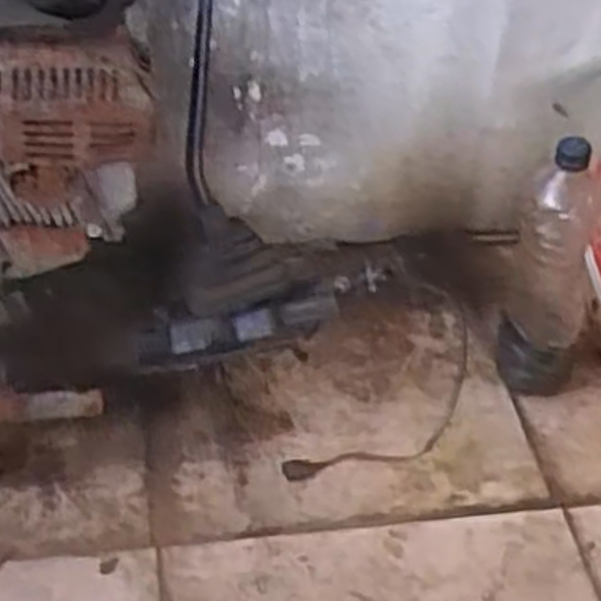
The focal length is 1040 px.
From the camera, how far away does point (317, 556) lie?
3.263 feet

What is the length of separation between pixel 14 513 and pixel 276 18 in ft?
1.869

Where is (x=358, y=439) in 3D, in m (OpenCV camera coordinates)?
(0.061, 0.145, 1.096)

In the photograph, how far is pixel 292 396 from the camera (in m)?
1.128

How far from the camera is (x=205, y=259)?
104.3 cm

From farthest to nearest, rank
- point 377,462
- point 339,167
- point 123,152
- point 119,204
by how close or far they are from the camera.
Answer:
point 339,167 → point 377,462 → point 119,204 → point 123,152

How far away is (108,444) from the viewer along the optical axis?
3.517ft

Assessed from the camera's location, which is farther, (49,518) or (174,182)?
(174,182)

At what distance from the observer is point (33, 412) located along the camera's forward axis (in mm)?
974

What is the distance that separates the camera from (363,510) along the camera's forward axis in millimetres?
1039

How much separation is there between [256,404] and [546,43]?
0.525 m

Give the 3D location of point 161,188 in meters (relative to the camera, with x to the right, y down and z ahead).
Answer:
(-0.150, -0.121, 1.122)

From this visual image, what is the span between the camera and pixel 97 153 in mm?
875

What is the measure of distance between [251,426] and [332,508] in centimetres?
12.5

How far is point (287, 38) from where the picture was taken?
1127 millimetres

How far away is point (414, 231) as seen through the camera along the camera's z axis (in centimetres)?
134.2

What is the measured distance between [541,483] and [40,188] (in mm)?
576

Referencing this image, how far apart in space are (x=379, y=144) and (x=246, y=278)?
29.8 centimetres

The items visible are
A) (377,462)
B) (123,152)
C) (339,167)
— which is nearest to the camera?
(123,152)

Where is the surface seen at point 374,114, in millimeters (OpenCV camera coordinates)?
(87, -218, 1213)

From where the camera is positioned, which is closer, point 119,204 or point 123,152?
point 123,152

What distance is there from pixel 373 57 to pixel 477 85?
134 millimetres

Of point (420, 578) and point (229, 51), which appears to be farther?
point (229, 51)
